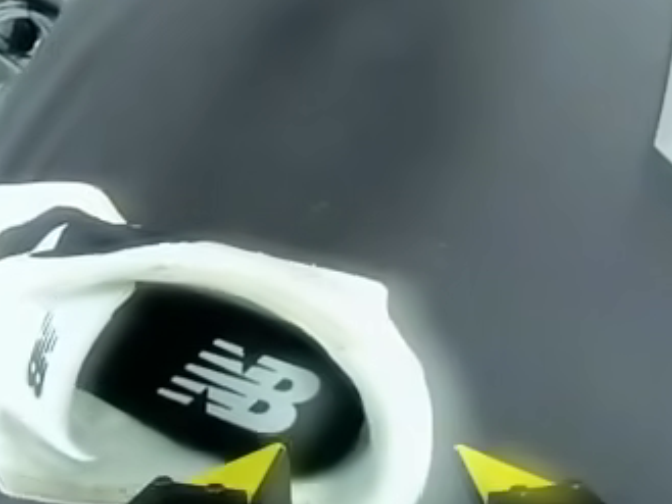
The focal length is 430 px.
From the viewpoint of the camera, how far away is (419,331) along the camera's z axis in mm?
204

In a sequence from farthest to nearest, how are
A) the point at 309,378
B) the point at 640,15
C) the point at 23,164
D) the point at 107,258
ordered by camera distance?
1. the point at 640,15
2. the point at 23,164
3. the point at 309,378
4. the point at 107,258

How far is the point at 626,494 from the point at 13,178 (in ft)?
1.427

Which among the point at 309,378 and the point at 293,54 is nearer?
the point at 309,378

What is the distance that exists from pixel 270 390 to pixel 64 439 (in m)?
0.078

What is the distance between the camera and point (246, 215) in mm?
203

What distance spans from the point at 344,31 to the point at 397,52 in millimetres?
30

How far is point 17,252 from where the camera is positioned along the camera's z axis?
0.133 meters

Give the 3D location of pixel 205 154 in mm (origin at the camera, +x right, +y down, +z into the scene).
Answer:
(-65, -49, 204)

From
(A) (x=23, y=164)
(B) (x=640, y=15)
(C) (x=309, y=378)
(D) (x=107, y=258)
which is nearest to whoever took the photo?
(D) (x=107, y=258)

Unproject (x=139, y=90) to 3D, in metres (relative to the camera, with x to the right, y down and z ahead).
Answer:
(-0.106, -0.088, 0.204)

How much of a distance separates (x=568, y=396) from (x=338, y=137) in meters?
0.188

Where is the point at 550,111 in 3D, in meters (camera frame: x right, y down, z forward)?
(0.119, -0.083, 0.214)

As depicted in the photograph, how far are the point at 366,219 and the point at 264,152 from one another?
0.060 m

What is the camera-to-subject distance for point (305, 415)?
0.490 ft

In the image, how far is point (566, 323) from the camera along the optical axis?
0.209m

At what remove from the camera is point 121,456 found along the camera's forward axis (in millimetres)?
123

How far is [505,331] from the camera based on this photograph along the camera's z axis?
20.7cm

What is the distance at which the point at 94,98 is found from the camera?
0.202 metres

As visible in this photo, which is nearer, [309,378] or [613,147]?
[309,378]

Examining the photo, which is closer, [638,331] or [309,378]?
[309,378]

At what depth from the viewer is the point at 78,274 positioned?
0.109 m

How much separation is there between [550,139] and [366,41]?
11.3 cm
